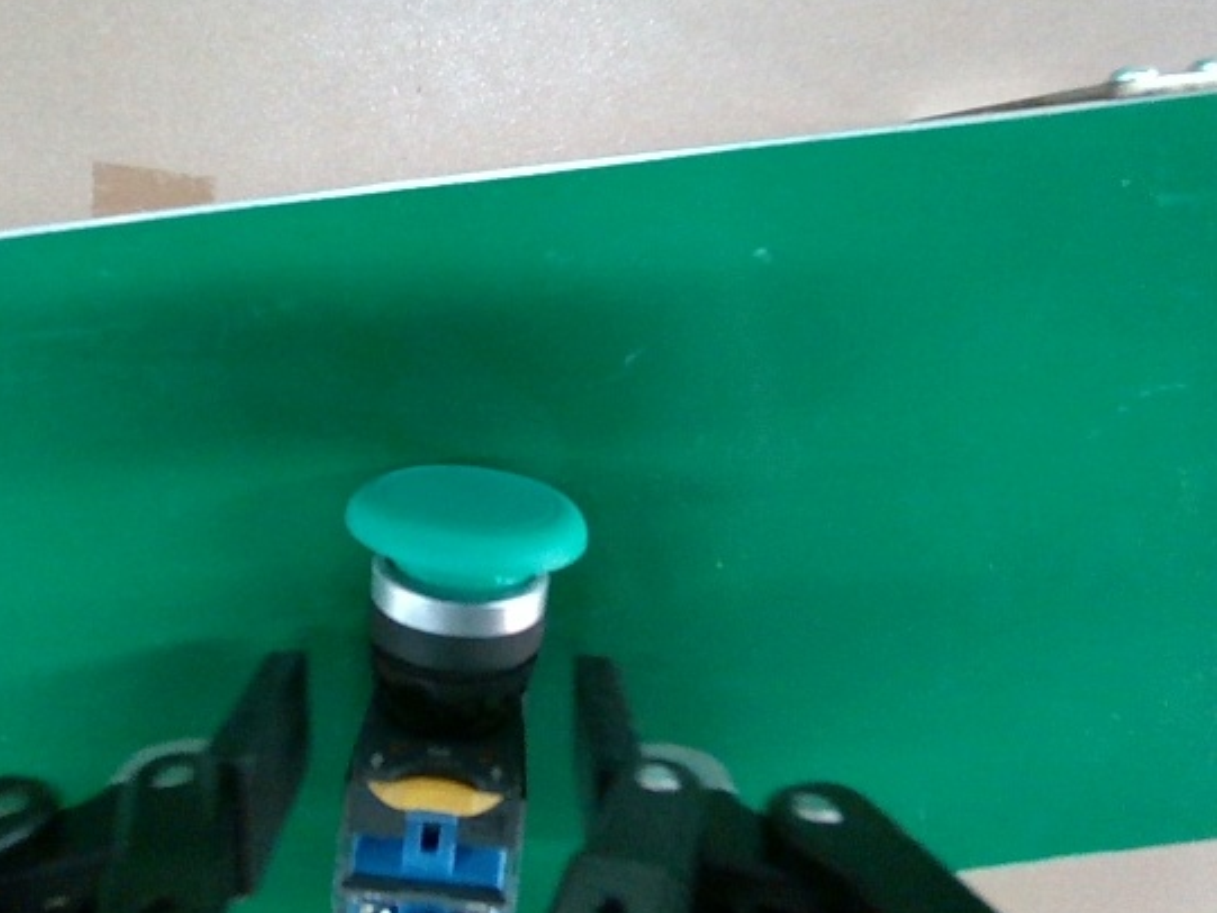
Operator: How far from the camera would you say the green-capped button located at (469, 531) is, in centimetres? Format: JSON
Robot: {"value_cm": 13.4}
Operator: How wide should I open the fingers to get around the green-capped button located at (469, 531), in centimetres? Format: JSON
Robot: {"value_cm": 3.7}
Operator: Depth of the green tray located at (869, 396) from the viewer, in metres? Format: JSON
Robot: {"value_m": 0.155}
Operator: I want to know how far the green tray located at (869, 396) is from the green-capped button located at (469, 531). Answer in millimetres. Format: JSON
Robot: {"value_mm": 76}
